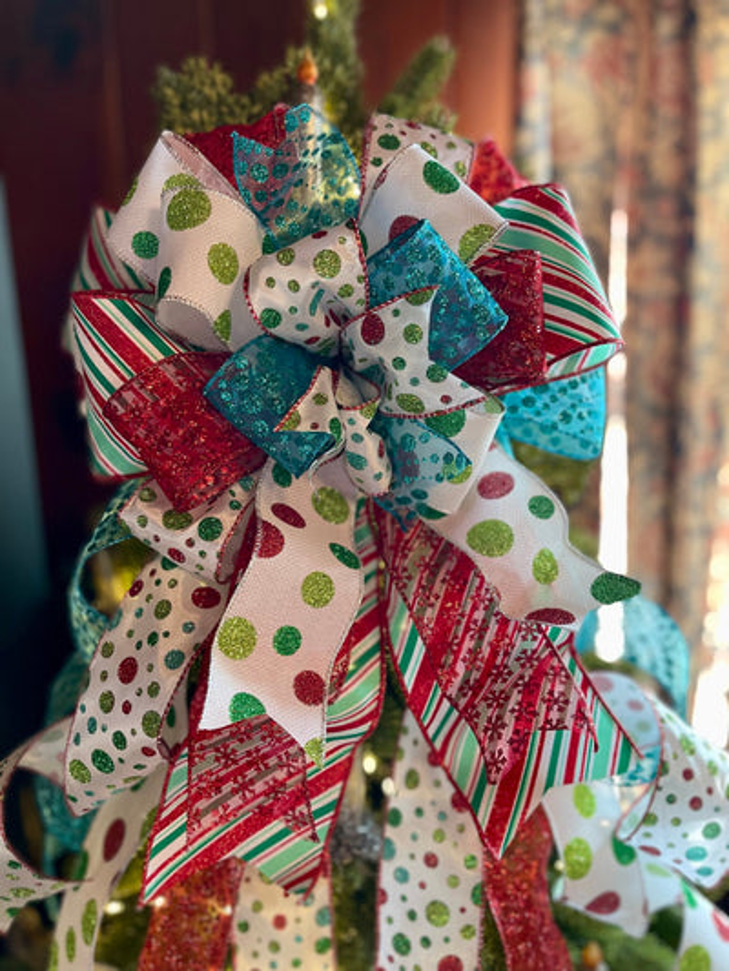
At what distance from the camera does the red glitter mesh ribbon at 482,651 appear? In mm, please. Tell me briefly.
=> Roughly 844mm.
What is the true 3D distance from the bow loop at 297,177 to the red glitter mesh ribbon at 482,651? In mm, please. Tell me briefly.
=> Around 315mm, point to point.
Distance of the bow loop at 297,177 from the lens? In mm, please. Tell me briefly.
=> I'd estimate 806mm.
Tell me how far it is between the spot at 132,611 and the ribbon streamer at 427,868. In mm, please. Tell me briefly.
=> approx 270mm
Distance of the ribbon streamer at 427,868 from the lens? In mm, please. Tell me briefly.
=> Somewhere near 910mm.
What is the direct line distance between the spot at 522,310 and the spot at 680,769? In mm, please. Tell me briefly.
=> That's roughly 345mm.
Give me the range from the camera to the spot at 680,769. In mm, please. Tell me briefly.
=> Approximately 924mm.
